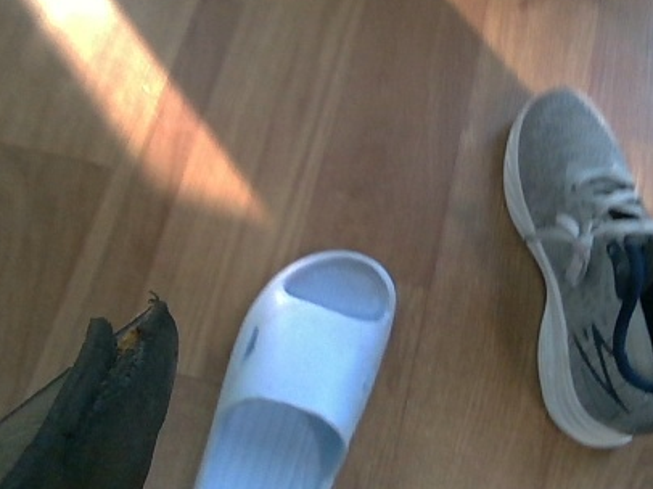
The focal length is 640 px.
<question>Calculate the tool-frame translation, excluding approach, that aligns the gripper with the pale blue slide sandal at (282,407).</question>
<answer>2.9in left, 11.2in down</answer>
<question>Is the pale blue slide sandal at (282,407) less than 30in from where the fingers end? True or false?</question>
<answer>true</answer>
